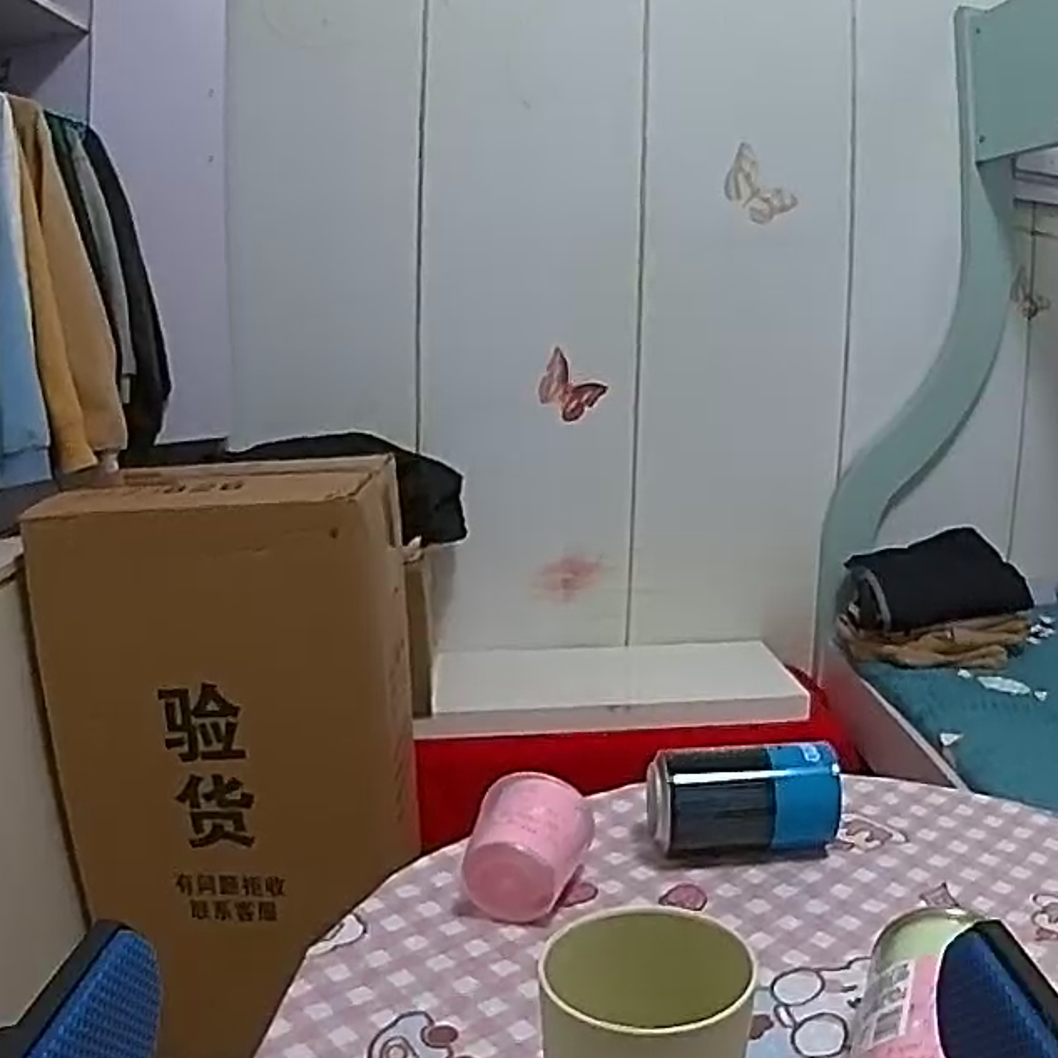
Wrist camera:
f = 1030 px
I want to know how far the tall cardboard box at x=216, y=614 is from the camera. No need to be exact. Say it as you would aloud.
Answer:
forty-five inches
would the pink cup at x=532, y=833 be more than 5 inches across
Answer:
nope
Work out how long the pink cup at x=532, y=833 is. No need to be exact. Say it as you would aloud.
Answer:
three inches
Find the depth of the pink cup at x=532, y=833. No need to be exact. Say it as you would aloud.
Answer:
twenty-two inches
